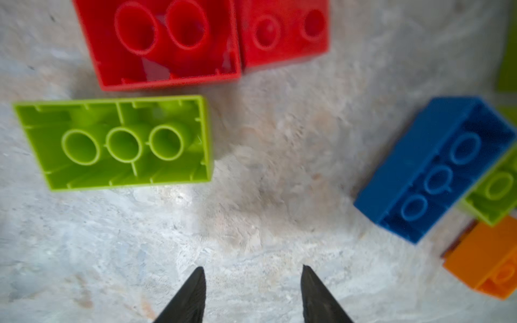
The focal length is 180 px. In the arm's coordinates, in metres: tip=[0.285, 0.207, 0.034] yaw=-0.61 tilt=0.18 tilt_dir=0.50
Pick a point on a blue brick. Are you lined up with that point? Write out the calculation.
Blue brick: at (458, 137)
Spot straight below the gripper: (249, 243)
Gap right in the picture: about 0.094 m
Gap up in the picture: about 0.067 m
Picture right, in the arm's axes = (cos(yaw), sin(yaw)) = (cos(-0.61), sin(-0.61)) = (0.820, -0.573)
Picture up, in the arm's axes = (-sin(yaw), cos(yaw)) = (0.573, 0.820)
Move = gap right * picture right + gap up * picture up = 0.094 * (0.820, -0.573) + 0.067 * (0.573, 0.820) = (0.115, 0.001) m
Goal = tip + move = (0.285, 0.207) + (0.115, 0.001) = (0.400, 0.208) m
Length of the move = sqrt(0.115^2 + 0.001^2) = 0.115 m
Lined up (within 0.02 m)? 0.115 >= 0.02, so no
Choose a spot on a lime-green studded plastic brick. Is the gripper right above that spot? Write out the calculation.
Lime-green studded plastic brick: at (110, 143)
Spot straight below the gripper: (249, 243)
Gap right in the picture: about -0.058 m
Gap up in the picture: about 0.064 m
Picture right, in the arm's axes = (cos(yaw), sin(yaw)) = (cos(-0.61), sin(-0.61)) = (0.820, -0.573)
Picture up, in the arm's axes = (-sin(yaw), cos(yaw)) = (0.573, 0.820)
Move = gap right * picture right + gap up * picture up = -0.058 * (0.820, -0.573) + 0.064 * (0.573, 0.820) = (-0.011, 0.086) m
Goal = tip + move = (0.285, 0.207) + (-0.011, 0.086) = (0.274, 0.293) m
Length of the move = sqrt((-0.011)^2 + 0.086^2) = 0.087 m
Lined up (within 0.02 m)? 0.087 >= 0.02, so no
